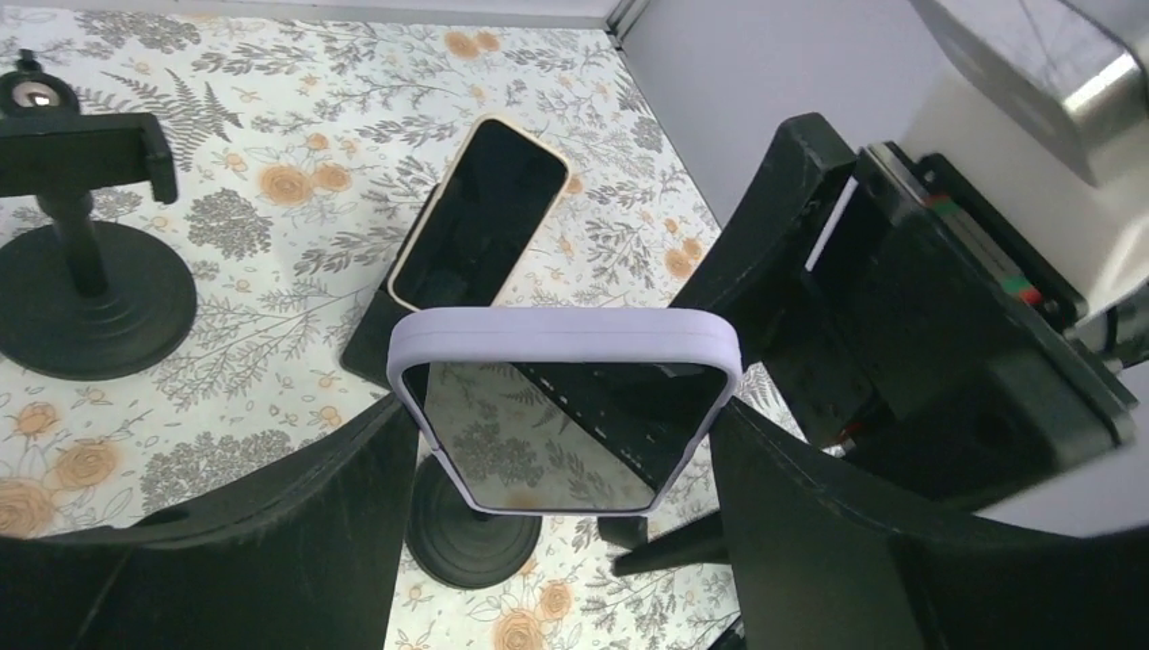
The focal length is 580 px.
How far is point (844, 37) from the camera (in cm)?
67.1
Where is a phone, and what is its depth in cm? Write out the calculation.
Pixel: (496, 195)
Opposite edges: (430, 198), (522, 253)
Size in pixels = √((522 - 430)² + (253 - 198)²) = 107 px
Real size ≈ 7.4 cm
Distance = focal length · real size / size in pixels = 580 · 7.4 / 107 = 40.1 cm
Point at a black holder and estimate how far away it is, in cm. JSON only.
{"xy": [98, 285], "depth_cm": 36.1}
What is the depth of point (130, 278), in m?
0.39
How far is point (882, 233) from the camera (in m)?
0.15
